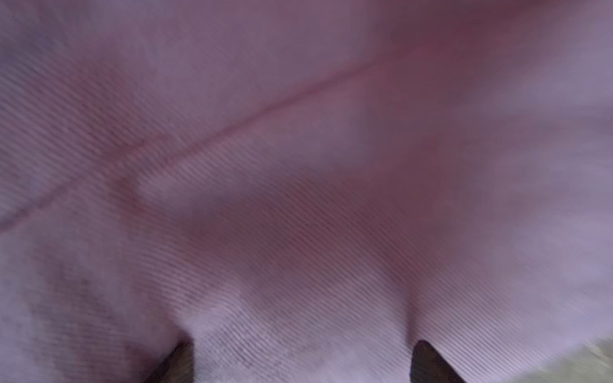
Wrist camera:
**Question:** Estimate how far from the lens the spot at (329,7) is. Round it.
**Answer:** 9 cm.

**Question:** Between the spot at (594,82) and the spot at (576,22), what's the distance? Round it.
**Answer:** 2 cm.

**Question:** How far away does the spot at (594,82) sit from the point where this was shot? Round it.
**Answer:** 10 cm.

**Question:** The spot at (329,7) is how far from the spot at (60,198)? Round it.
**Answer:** 9 cm.

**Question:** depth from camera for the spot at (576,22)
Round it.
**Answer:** 10 cm.

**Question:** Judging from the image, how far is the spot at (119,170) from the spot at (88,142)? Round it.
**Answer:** 1 cm.

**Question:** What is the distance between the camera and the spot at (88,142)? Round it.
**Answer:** 8 cm.

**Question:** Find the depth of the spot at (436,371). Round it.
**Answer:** 8 cm.

